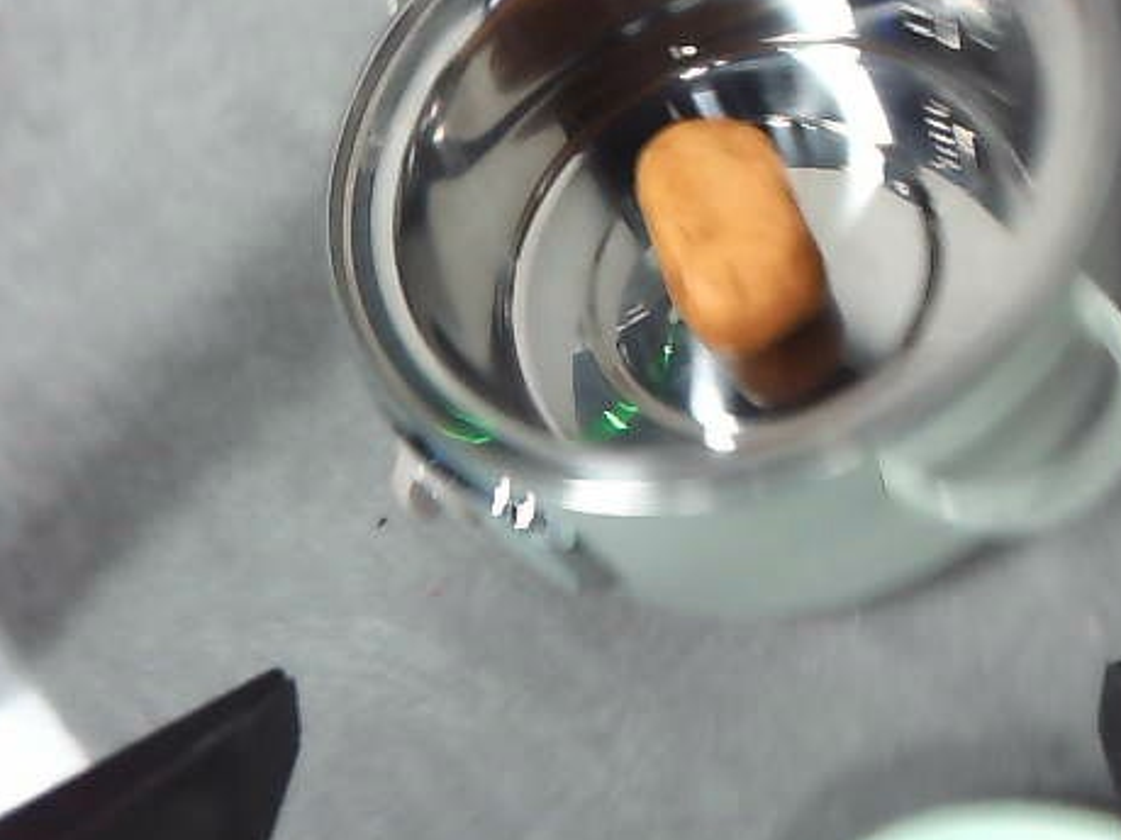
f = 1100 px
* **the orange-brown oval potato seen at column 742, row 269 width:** 5 cm.
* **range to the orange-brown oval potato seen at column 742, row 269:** 34 cm.
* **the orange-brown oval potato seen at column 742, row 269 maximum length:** 8 cm.
